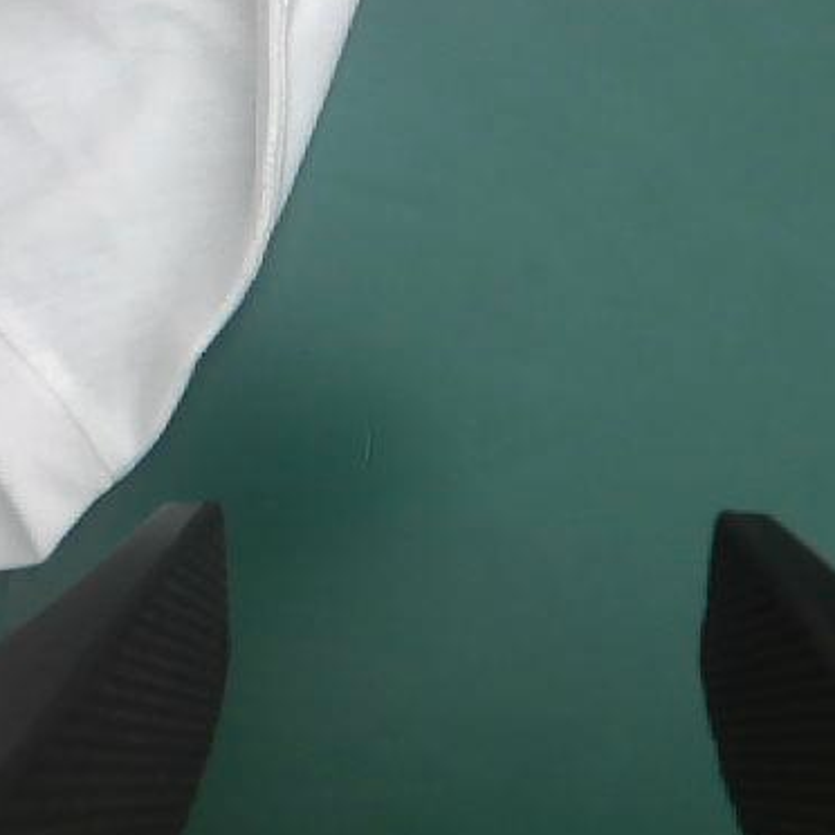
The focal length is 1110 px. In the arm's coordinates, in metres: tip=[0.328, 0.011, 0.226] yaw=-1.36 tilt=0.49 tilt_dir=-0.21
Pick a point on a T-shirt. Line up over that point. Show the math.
T-shirt: at (12, 104)
Spot straight below the gripper: (328, 477)
Offset right in the image: about -0.073 m
Offset up in the image: about 0.084 m
Image right, in the arm's axes = (cos(yaw), sin(yaw)) = (cos(-1.36), sin(-1.36)) = (0.209, -0.978)
Image up, in the arm's axes = (-sin(yaw), cos(yaw)) = (0.978, 0.209)
Move = offset right * image right + offset up * image up = -0.073 * (0.209, -0.978) + 0.084 * (0.978, 0.209) = (0.067, 0.089) m
Target = tip + move = (0.328, 0.011) + (0.067, 0.089) = (0.395, 0.100) m
Length of the move = sqrt(0.067^2 + 0.089^2) = 0.111 m
Lined up before moving (within 0.02 m)? 0.111 >= 0.02, so no
